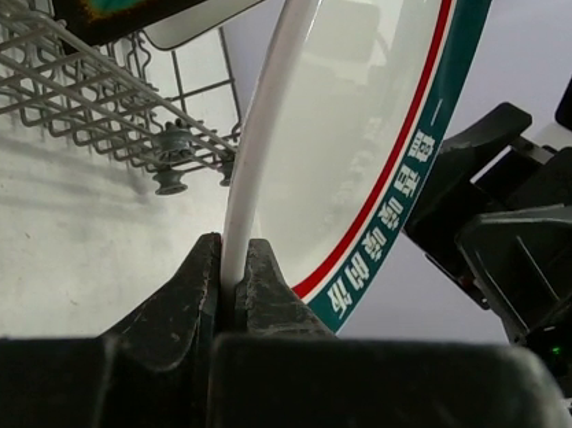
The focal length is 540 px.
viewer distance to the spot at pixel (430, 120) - 10 inches.
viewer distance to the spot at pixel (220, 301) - 4 inches.
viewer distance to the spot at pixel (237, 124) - 35 inches.
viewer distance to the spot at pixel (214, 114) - 31 inches.
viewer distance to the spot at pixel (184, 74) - 27 inches.
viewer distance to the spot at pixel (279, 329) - 3 inches.
